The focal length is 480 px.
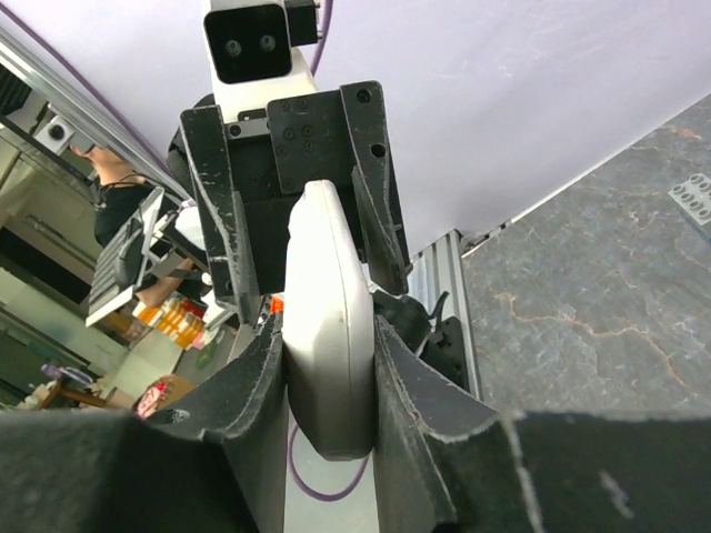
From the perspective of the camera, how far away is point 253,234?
250 mm

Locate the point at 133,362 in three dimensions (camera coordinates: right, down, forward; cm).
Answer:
(-236.3, 102.6, 500.1)

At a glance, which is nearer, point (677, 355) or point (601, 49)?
point (677, 355)

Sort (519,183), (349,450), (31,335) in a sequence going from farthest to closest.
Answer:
(31,335)
(519,183)
(349,450)

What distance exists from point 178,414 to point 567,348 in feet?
1.648

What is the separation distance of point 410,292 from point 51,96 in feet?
2.082

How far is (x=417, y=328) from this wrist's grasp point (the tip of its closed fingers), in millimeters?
384

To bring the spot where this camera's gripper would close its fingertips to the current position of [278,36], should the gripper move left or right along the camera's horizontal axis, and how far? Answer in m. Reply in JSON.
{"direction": "left", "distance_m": 0.032}

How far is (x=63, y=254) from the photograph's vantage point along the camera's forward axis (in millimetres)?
4921

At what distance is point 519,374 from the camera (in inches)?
20.73

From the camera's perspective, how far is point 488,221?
32.04 inches

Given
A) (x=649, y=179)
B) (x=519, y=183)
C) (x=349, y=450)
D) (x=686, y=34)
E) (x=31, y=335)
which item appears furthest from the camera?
(x=31, y=335)

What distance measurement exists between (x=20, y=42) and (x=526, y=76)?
2.385 feet

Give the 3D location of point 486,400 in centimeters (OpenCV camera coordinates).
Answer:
(14.4, 14.9, 53.7)

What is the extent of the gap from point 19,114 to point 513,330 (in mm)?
4763

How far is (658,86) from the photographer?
0.663m

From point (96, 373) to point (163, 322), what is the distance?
1492 millimetres

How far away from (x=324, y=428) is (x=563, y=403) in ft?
1.372

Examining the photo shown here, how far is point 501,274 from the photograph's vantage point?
660mm

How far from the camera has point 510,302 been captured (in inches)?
24.04

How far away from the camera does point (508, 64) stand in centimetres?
66.3

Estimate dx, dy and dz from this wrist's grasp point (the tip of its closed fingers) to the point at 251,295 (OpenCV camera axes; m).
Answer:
(-0.034, -0.006, 0.043)

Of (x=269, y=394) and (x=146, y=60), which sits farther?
(x=146, y=60)

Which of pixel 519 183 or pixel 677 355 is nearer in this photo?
pixel 677 355

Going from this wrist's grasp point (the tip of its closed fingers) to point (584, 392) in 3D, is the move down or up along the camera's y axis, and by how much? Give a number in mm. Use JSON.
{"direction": "down", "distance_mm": 101}

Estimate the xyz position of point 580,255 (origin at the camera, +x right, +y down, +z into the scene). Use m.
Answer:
(0.265, -0.012, 0.575)

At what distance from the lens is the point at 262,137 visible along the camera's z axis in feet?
0.827
